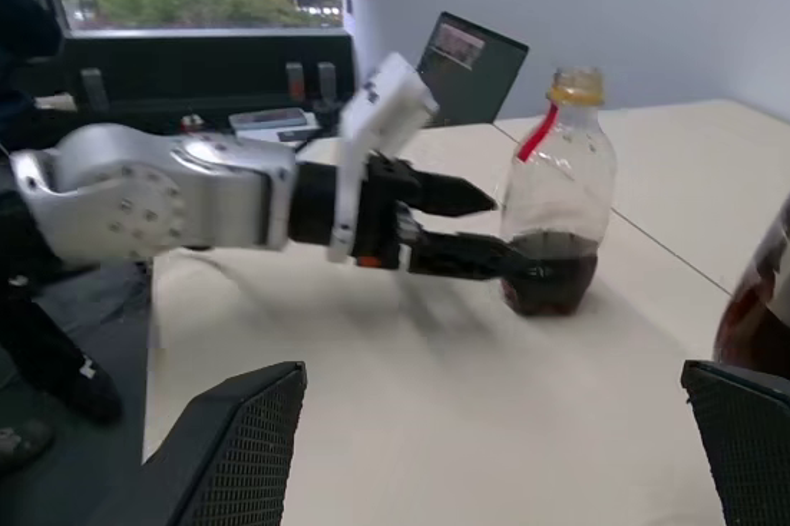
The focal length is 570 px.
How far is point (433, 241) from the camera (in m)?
0.34
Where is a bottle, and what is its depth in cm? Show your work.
Pixel: (564, 166)
Opposite edges: (539, 314), (580, 69)
Apparent size = sqrt((580 - 539)^2 + (314 - 69)^2) = 248 px
Real size ≈ 15.6 cm
Depth = focal length * real size / apparent size = 570 * 15.6 / 248 = 35.9 cm
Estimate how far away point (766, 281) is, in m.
0.16
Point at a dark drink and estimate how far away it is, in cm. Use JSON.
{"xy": [551, 288], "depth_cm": 37.5}
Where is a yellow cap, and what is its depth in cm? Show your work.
Pixel: (577, 88)
Opposite edges: (552, 86), (602, 86)
Apparent size = 602 - 552 = 50 px
Real size ≈ 2.9 cm
Depth = focal length * real size / apparent size = 570 * 2.9 / 50 = 33.1 cm
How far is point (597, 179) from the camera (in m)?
0.34
